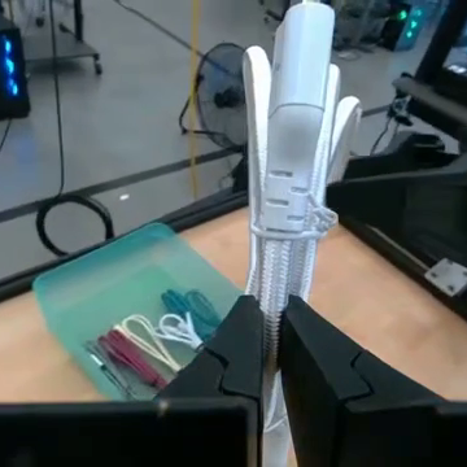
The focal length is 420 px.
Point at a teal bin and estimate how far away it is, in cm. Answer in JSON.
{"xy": [108, 286], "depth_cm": 55.0}
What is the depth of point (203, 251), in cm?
63.8
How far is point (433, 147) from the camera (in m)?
0.265
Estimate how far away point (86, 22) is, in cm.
380.5
